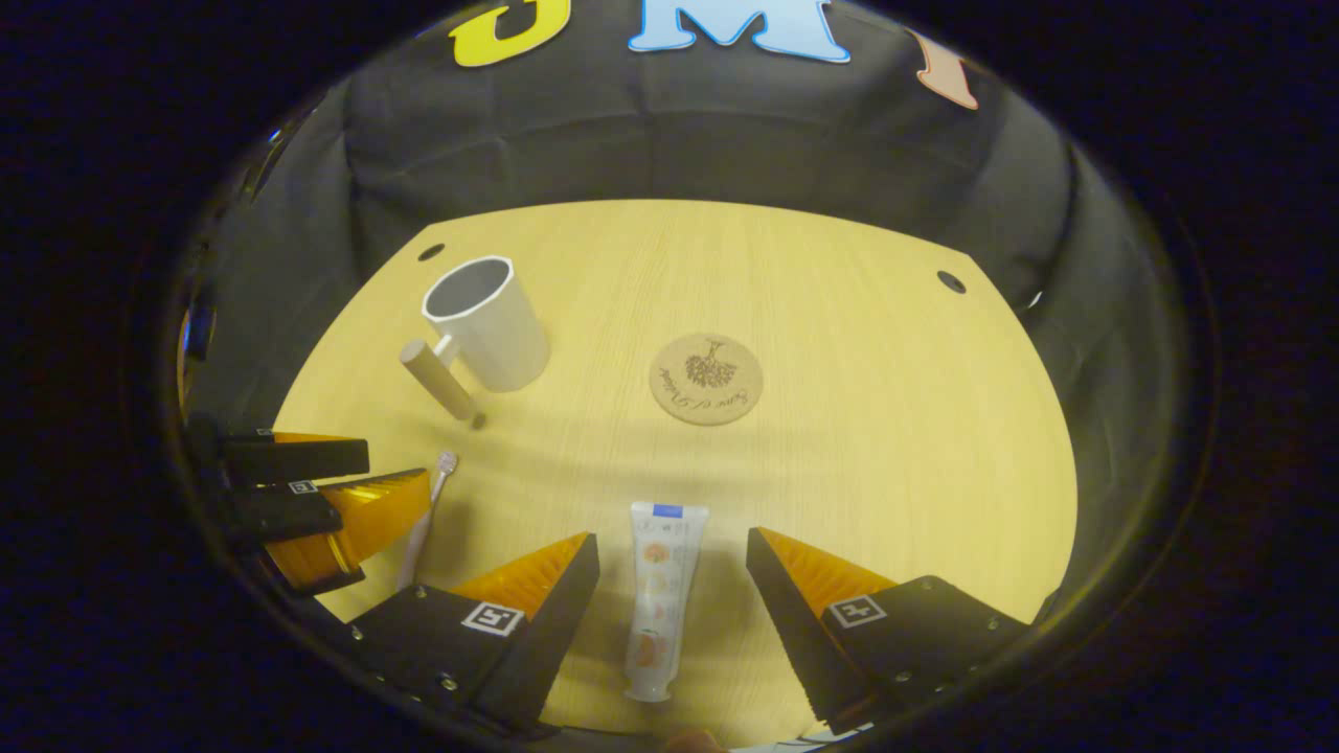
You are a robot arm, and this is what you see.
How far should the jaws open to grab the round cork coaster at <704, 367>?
0.095 metres.
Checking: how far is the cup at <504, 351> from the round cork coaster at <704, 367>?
0.164 metres.
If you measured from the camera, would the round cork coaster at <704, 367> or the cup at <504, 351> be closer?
The cup.
